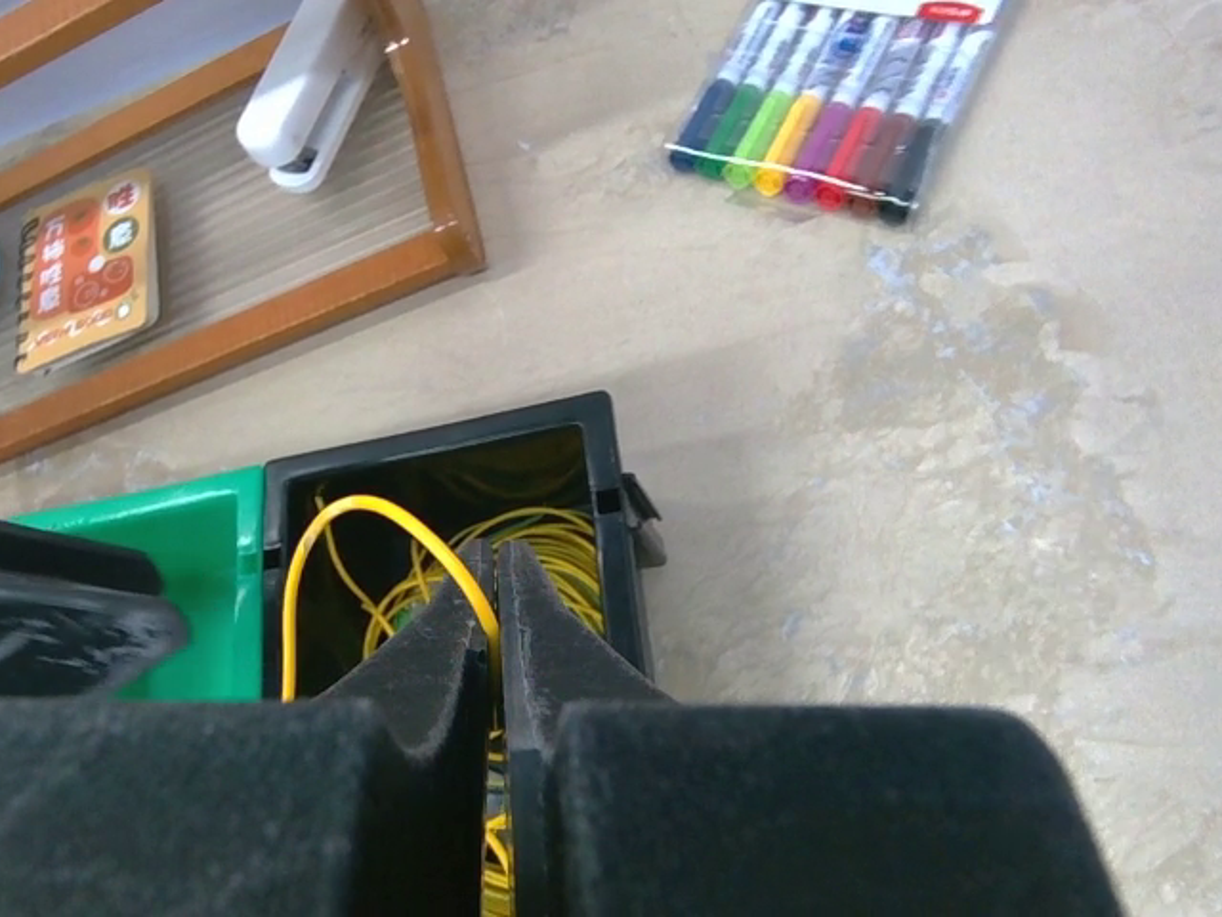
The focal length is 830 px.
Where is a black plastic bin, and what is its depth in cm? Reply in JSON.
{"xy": [531, 457], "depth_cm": 27.1}
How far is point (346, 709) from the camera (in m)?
0.035
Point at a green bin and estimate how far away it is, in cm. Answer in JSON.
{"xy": [193, 524], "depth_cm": 29.8}
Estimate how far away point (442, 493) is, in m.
0.296
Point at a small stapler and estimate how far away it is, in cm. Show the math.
Pixel: (317, 77)
Edges: (267, 67), (356, 112)
Span in pixels = √((356 - 267)² + (112 - 67)²) = 100 px
Physical span ≈ 4.3 cm
Depth = focal length × physical span / span in pixels = 830 × 4.3 / 100 = 35.7 cm
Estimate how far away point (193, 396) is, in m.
0.410
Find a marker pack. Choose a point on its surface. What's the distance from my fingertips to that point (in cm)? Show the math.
Where the fingertips would meet: at (495, 556), depth ≈ 15.0 cm
Marker pack: at (835, 94), depth ≈ 32.9 cm
Ahead = object depth - fingertip depth = 32.9 - 15.0 = 17.9 cm
Right of the fingertips ≈ 13.4 cm
Down from the fingertips ≈ -16.6 cm
Distance = √(ahead² + right² + down²) = √(17.9² + 13.4² + (-16.6)²) = 27.8 cm
